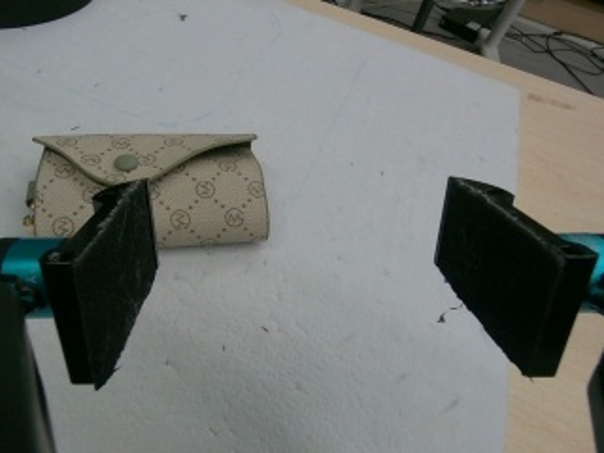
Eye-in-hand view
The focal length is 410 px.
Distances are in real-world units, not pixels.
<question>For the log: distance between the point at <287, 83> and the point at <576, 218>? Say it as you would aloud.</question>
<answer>Two hundred twelve millimetres</answer>
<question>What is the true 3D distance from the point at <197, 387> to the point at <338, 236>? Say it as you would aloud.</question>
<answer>One hundred two millimetres</answer>
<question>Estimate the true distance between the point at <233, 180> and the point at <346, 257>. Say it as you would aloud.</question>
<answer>Sixty-eight millimetres</answer>
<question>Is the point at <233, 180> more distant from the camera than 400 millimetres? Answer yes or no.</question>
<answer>No</answer>
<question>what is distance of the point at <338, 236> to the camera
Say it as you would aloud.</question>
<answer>Two hundred fifteen millimetres</answer>
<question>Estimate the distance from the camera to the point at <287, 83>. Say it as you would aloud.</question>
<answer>Two hundred eighty-eight millimetres</answer>
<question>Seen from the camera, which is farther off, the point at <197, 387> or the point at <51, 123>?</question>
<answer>The point at <51, 123></answer>
